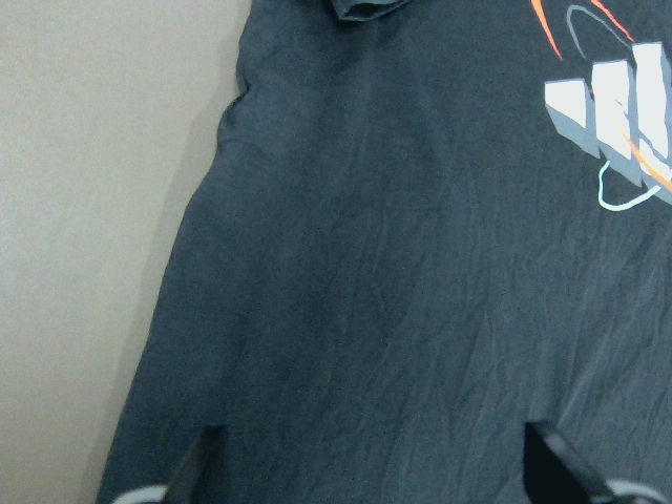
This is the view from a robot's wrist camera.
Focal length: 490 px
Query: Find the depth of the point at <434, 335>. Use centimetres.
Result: Depth: 30.1 centimetres.
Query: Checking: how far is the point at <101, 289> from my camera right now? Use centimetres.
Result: 23.8 centimetres or so.
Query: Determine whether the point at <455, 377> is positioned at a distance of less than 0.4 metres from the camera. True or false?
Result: true
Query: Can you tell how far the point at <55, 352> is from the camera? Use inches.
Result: 8.9 inches from the camera.
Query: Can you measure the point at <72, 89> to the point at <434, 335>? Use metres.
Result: Straight line: 0.241 metres.
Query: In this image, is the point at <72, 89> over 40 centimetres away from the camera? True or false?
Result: false
